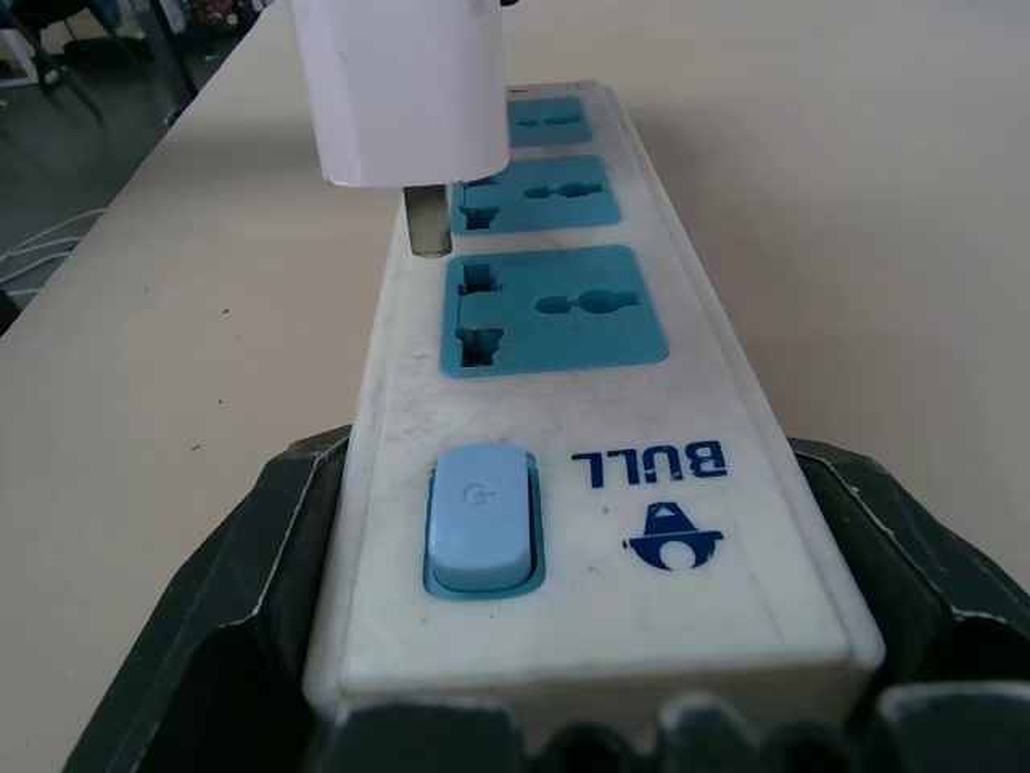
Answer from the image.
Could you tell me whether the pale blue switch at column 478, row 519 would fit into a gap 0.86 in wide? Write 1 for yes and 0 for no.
1
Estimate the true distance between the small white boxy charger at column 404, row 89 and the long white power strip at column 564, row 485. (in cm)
Roughly 5.0 cm.
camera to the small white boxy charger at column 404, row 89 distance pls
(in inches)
Roughly 2.9 in.
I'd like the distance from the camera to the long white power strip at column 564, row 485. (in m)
Roughly 0.073 m.
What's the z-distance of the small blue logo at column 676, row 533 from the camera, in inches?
Roughly 2.7 in.
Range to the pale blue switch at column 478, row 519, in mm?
Roughly 68 mm.
